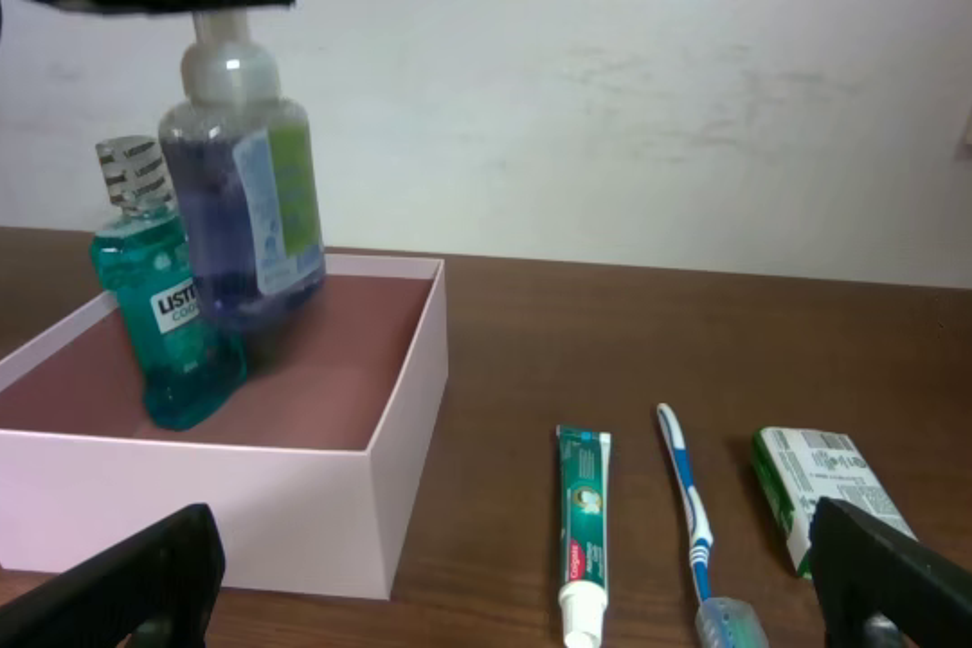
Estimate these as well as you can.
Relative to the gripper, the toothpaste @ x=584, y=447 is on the right.
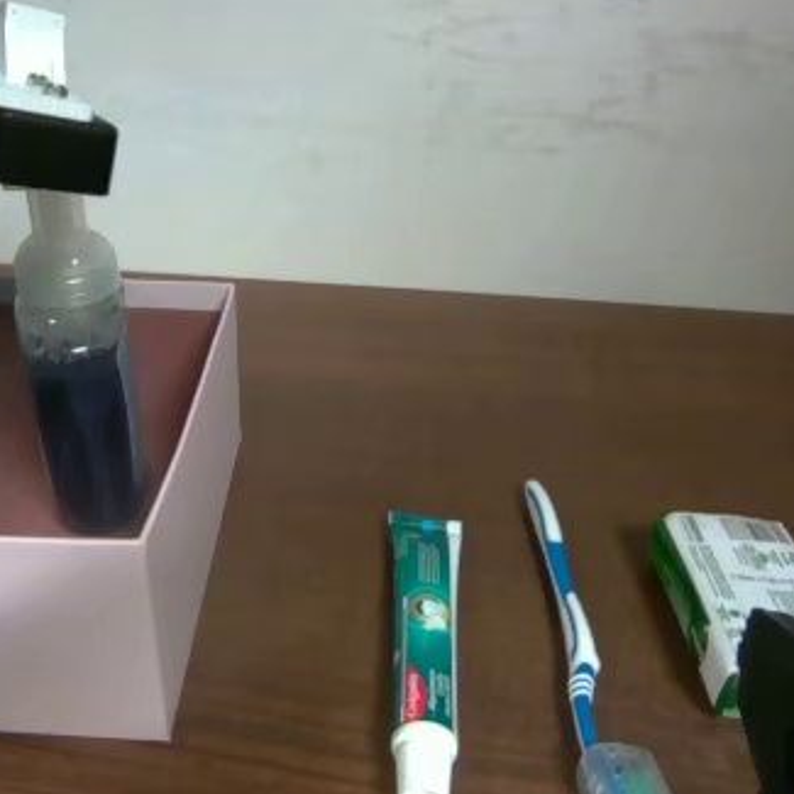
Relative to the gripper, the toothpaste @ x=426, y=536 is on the right.
